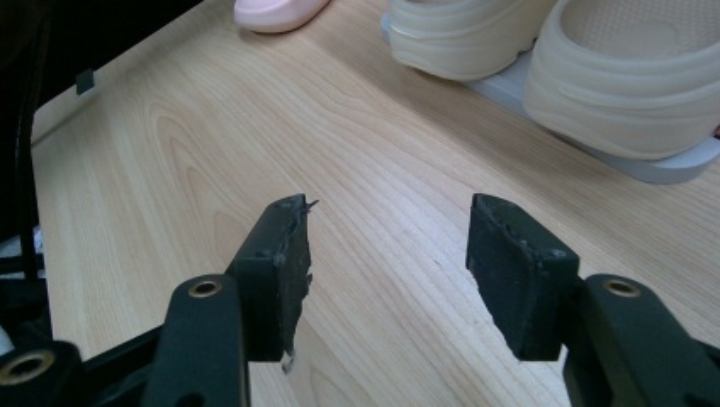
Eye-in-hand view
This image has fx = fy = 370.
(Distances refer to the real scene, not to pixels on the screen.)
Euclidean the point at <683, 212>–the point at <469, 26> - 0.139 meters
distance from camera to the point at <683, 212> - 0.169 meters
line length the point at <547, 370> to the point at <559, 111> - 0.115 meters
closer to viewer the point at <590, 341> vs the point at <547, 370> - the point at <590, 341>
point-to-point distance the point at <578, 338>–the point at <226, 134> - 0.282 meters
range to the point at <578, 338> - 0.068 meters
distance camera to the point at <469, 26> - 0.202 meters
